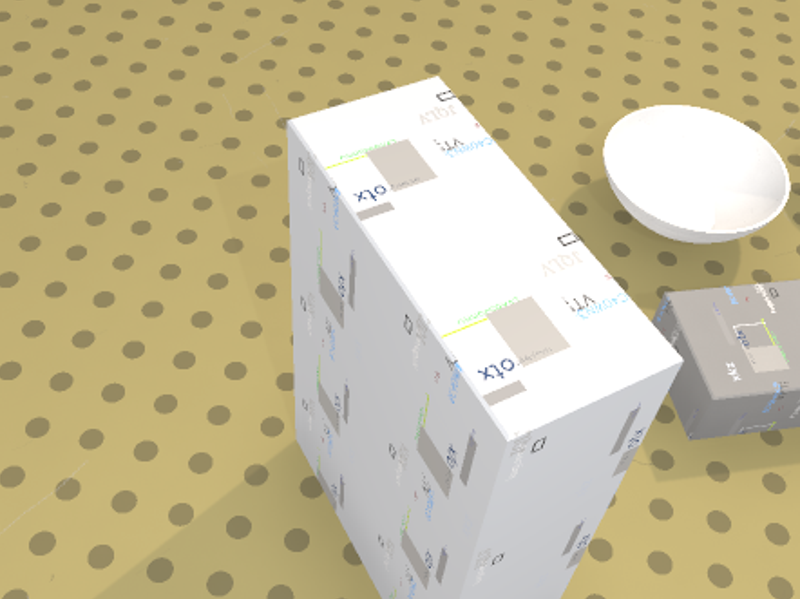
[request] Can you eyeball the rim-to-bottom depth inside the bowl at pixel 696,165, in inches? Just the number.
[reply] 1.2
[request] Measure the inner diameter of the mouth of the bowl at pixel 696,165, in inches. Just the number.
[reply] 3.4
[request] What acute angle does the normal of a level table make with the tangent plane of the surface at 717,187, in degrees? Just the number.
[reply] 49
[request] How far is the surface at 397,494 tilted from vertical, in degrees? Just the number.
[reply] 0
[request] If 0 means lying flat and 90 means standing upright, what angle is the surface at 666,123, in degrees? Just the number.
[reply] 61
